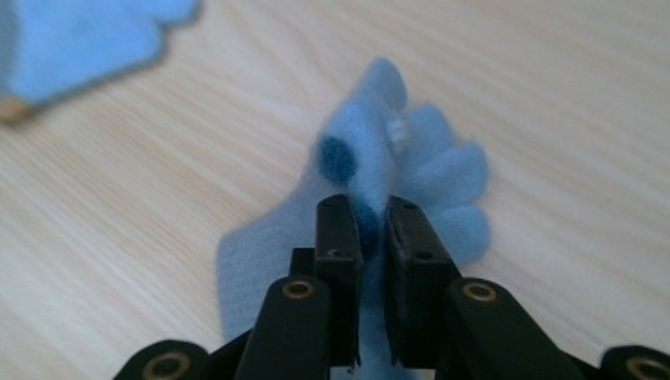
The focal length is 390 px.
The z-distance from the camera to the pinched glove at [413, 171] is 13.2 centimeters.
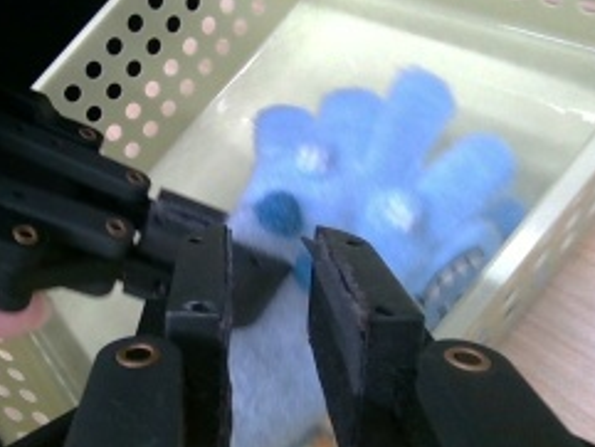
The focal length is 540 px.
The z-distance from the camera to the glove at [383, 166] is 16.5 centimeters.
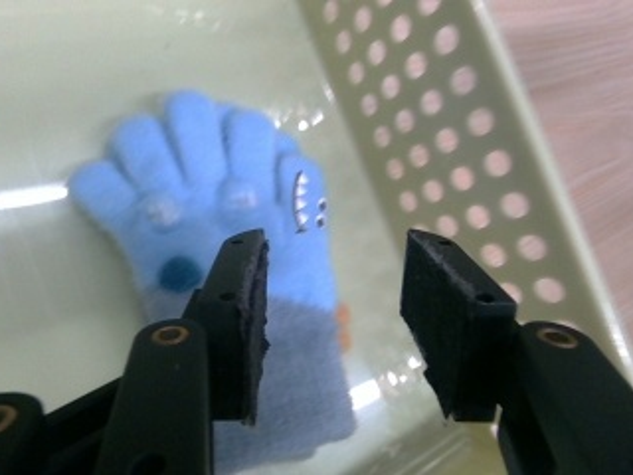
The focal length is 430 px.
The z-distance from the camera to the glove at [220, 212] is 14.9 centimeters.
